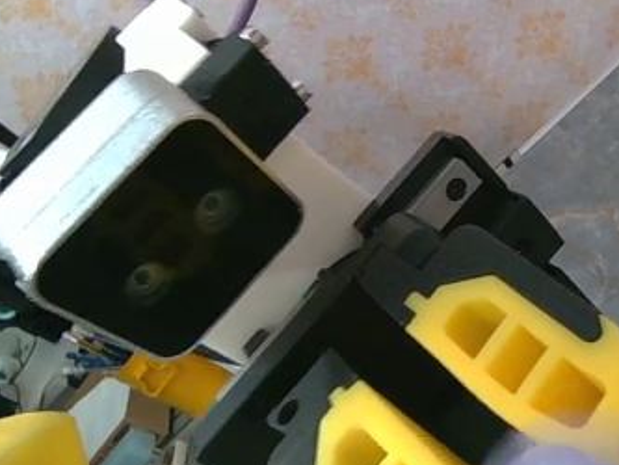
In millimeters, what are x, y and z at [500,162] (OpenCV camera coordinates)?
(201, -73, 743)

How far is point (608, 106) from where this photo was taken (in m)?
0.586

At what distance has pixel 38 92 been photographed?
2.256ft

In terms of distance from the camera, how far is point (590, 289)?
0.500 meters

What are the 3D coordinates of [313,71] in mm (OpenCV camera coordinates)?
(4, -152, 687)

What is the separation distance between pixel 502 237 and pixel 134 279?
0.089 meters

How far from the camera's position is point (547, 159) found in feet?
2.035

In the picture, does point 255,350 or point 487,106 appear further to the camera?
point 487,106

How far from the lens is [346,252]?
0.183m

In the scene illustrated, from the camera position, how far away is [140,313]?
0.141 metres

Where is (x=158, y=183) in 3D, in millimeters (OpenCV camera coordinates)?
(-25, -9, 130)

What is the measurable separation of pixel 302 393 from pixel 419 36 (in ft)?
1.868

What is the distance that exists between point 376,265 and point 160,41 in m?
0.066

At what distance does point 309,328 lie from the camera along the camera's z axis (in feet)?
0.531

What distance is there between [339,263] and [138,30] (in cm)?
7.0

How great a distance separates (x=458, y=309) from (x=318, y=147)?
59.9 centimetres

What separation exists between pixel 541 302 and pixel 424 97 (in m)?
0.597

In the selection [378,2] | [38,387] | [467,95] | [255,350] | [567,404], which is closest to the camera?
[567,404]

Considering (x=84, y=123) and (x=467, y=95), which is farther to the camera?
(x=467, y=95)

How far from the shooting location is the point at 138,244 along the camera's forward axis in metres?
0.134

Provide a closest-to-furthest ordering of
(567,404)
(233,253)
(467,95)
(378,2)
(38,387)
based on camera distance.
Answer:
1. (567,404)
2. (233,253)
3. (378,2)
4. (467,95)
5. (38,387)

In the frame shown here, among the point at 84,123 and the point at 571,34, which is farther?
the point at 571,34

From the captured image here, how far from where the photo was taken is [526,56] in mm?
685
